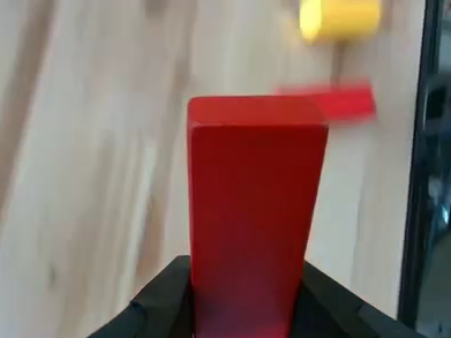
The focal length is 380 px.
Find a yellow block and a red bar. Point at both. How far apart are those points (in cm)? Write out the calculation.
Yellow block: at (332, 19), depth ≈ 29.5 cm
Red bar: at (255, 134), depth ≈ 6.5 cm
Offset across the image ≈ 16.8 cm
Depth offset = 29.5 - 6.5 = 23.0 cm
Total distance = sqrt(offset across the image^2 + depth offset^2) = sqrt(16.8^2 + 23.0^2) = 28.5 cm
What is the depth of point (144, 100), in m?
0.270
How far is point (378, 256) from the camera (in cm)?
31.9
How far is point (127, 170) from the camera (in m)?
0.262
